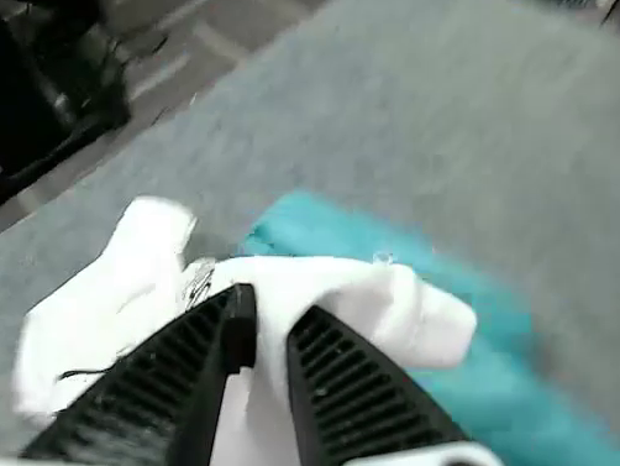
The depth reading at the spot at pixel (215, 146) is 47.2cm.
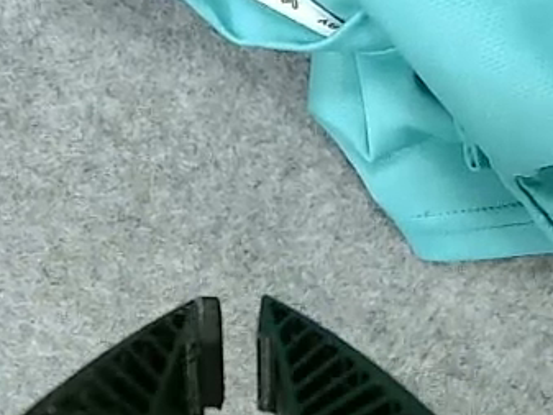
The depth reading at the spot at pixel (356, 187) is 24.7cm.
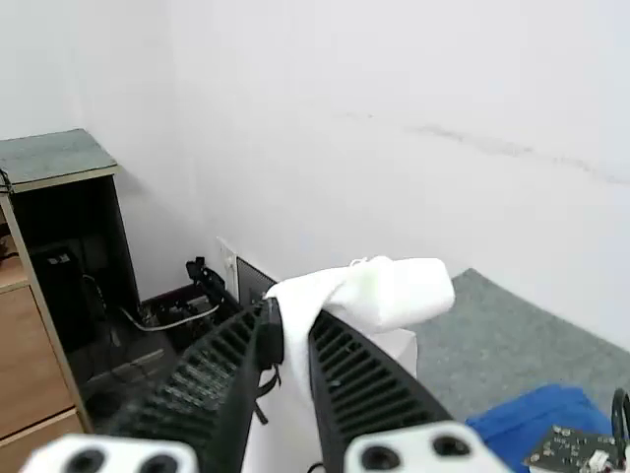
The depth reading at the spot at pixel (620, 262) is 56.7cm.
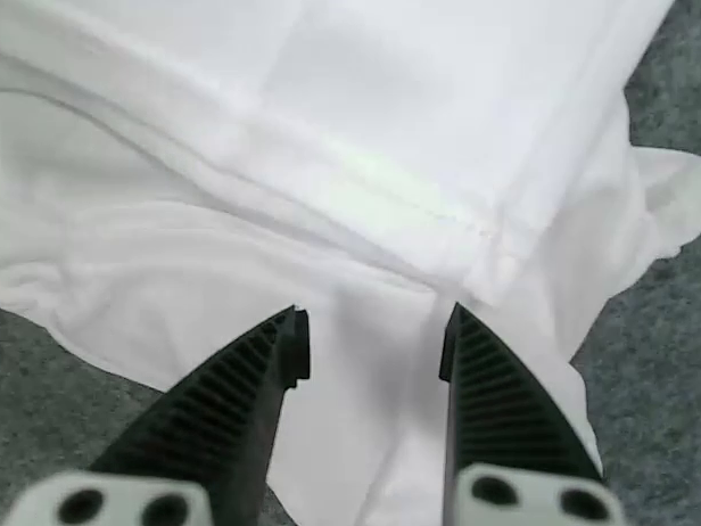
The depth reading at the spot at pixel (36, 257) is 16.3cm.
